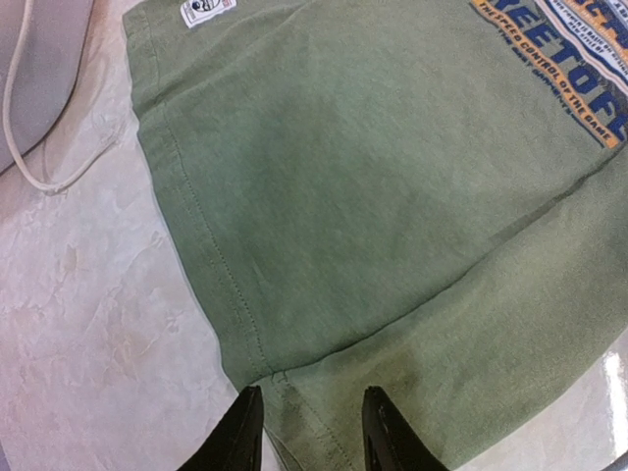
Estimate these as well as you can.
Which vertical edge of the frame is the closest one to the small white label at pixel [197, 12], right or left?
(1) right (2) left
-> 2
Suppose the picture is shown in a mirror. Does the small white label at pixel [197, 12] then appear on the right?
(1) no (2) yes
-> 2
